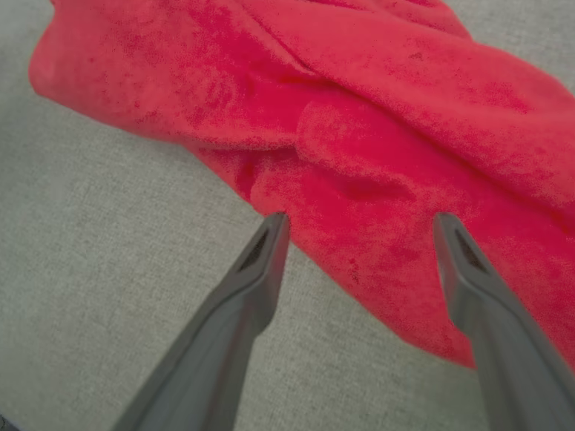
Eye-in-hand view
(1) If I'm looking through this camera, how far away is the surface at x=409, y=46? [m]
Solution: 0.127
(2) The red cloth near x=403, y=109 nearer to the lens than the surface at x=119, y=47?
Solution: Yep.
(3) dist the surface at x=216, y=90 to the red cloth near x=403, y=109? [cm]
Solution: 7.8
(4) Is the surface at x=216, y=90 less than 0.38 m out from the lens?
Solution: Yep.
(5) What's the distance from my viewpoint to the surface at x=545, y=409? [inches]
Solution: 2.0
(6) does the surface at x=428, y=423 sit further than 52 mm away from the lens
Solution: Yep.
